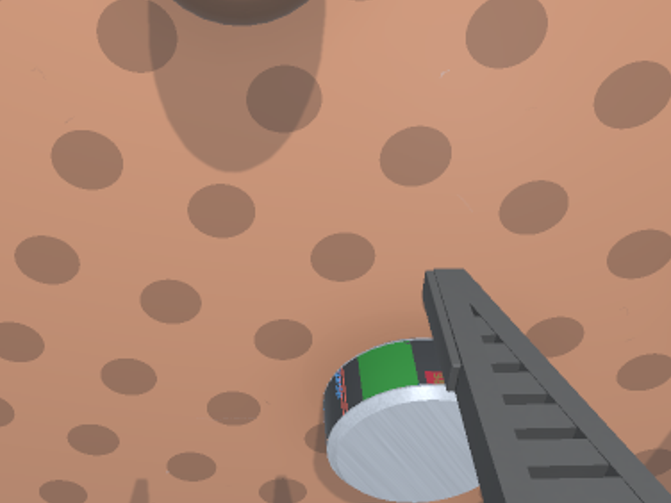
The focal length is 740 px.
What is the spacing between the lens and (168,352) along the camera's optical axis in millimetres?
338

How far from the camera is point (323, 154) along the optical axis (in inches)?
10.85

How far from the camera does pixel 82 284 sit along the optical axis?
1.010 ft

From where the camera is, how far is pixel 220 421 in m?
0.37

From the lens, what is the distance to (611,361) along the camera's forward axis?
0.36 meters

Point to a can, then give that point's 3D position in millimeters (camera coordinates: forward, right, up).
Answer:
[397, 425], at (326, 26, -75)

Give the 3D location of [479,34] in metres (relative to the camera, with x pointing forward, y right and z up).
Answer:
(0.250, 0.047, 0.072)

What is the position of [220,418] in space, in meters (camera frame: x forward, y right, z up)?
(0.371, -0.058, -0.084)

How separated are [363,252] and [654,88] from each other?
0.12 m

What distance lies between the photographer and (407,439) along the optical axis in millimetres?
333

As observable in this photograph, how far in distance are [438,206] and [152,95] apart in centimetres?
11.7

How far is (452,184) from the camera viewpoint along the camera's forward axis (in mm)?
289

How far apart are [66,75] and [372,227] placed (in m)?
0.13

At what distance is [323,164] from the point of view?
27.9 cm
